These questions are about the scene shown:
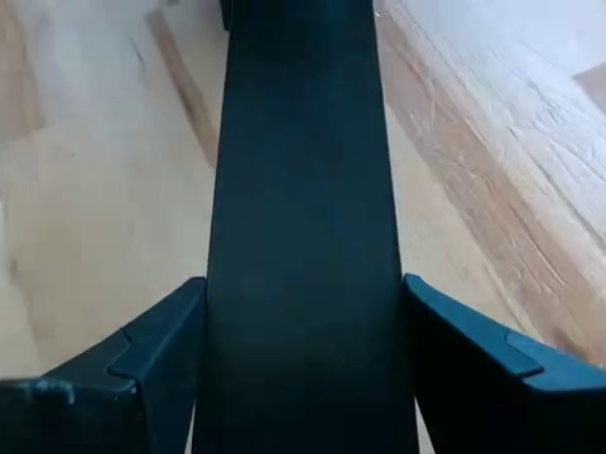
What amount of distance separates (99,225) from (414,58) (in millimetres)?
169

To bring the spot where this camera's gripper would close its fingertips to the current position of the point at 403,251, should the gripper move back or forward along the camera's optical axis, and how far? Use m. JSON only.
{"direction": "forward", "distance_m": 0.062}

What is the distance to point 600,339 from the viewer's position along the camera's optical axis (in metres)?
0.17

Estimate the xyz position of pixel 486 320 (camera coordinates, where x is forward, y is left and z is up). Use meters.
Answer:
(0.082, -0.035, -0.018)

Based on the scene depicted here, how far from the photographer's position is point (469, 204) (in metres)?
0.18

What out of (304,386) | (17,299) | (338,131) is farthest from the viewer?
(17,299)

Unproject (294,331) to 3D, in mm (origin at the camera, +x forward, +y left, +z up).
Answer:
(92, 2, -23)

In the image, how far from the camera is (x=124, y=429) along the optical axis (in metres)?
0.05

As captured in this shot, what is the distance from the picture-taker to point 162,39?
20.2 centimetres

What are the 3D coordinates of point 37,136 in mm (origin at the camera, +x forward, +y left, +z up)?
(179, 124, 42)

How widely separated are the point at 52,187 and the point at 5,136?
1.50 inches

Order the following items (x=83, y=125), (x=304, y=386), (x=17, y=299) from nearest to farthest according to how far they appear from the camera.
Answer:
(x=304, y=386) → (x=17, y=299) → (x=83, y=125)

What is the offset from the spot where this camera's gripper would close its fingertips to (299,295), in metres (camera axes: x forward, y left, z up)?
(-0.014, 0.001, 0.003)

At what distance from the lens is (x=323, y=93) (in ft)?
0.39

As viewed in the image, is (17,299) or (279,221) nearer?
(279,221)

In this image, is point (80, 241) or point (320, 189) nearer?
point (320, 189)

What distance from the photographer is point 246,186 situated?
107 millimetres

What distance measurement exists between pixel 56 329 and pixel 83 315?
1.2cm

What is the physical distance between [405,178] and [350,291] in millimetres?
101

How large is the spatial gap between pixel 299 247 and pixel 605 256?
145 millimetres

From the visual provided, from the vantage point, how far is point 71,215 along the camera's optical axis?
0.549 ft

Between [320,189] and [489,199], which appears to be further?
[489,199]

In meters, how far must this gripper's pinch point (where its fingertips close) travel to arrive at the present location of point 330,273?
0.02

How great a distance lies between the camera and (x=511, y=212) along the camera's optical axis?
0.595 ft

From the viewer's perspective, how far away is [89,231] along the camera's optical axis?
165 millimetres

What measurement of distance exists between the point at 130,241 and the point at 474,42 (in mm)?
192

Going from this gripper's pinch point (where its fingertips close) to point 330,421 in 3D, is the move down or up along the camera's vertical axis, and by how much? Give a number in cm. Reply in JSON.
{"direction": "down", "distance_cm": 2.1}
